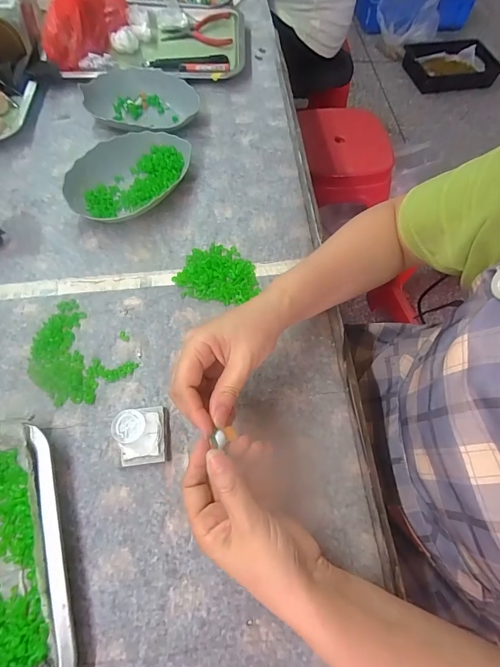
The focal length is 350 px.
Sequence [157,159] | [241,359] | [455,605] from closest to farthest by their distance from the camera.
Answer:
[241,359]
[455,605]
[157,159]

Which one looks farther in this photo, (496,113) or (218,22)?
(496,113)

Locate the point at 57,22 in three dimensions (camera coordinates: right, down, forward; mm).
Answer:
(-280, -451, 514)

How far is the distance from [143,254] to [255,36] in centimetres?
49.0

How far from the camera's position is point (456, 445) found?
253 mm

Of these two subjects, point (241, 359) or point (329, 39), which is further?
point (329, 39)

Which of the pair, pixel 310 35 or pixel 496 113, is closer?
pixel 310 35

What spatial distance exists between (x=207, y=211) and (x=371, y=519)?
379 millimetres

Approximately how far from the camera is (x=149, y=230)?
1.423 feet

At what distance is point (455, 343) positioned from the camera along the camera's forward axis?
258mm

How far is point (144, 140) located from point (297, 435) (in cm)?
41.9

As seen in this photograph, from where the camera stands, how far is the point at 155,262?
41.3 cm

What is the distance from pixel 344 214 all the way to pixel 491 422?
38.12 inches

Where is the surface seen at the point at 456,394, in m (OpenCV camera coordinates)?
(0.146, 0.043, 0.249)

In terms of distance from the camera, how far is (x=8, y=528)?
0.951ft

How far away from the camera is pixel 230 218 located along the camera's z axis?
0.442m

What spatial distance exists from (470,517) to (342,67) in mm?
1193

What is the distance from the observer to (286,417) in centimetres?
33.3

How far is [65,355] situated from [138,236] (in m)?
0.165

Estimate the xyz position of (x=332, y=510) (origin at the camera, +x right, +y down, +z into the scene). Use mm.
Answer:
(71, 153, 303)

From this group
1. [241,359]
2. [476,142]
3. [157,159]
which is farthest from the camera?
[476,142]

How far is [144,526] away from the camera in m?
0.297

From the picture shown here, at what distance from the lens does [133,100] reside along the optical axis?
0.515m
